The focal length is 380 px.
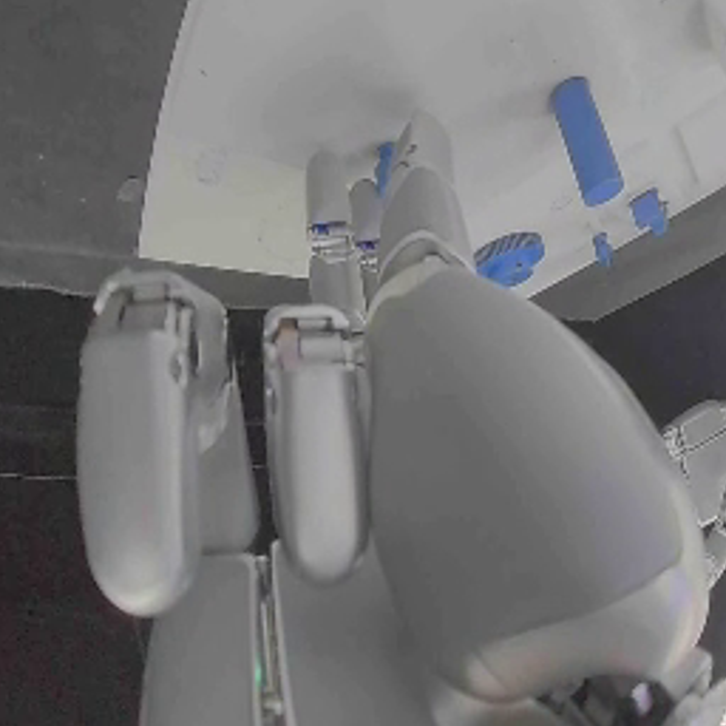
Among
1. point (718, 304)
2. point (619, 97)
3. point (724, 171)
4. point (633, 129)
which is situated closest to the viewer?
point (619, 97)

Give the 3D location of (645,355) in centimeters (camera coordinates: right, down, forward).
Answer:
(59.0, 1.1, 66.7)

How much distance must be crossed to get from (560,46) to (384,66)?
6.2 cm

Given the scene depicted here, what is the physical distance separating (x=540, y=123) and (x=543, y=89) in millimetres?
19

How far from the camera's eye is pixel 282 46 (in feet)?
0.318

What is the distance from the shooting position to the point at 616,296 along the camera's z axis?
553 millimetres

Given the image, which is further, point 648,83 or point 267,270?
point 267,270

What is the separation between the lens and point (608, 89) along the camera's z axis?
4.53 inches

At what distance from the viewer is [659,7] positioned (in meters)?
0.084

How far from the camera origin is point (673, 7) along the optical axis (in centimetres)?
8.3

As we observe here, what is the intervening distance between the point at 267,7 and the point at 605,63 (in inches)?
4.78

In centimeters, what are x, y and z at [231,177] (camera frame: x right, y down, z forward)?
(-5.9, -6.0, 15.6)

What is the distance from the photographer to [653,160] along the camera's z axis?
0.564 feet

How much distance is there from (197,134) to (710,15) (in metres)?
0.201

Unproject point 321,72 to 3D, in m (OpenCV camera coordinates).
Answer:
(-0.016, -0.071, 0.107)

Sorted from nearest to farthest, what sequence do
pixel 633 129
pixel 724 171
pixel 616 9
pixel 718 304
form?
pixel 616 9 < pixel 633 129 < pixel 724 171 < pixel 718 304

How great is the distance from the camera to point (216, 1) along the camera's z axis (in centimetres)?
8.1

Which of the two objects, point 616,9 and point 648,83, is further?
point 648,83

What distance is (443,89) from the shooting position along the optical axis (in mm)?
117

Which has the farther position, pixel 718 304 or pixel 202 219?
pixel 718 304

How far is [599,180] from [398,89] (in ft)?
0.244

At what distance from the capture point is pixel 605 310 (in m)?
0.662

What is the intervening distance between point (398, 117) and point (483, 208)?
0.096 metres
